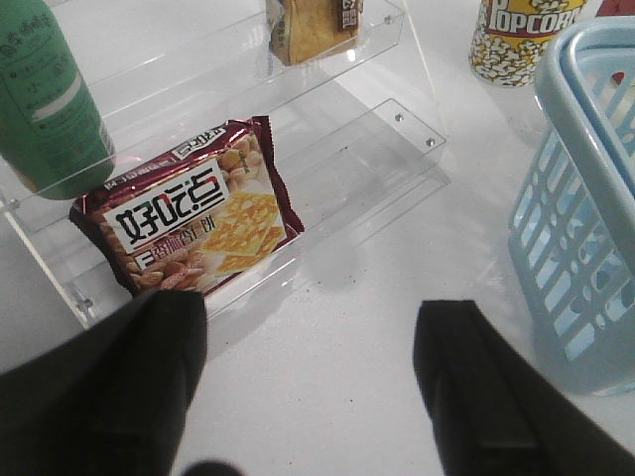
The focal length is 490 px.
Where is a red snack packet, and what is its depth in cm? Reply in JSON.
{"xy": [192, 217], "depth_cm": 34.0}
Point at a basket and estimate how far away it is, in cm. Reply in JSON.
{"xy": [571, 222], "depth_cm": 32.0}
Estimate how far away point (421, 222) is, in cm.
45.5
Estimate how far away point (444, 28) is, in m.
0.63
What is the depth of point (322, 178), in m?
0.48
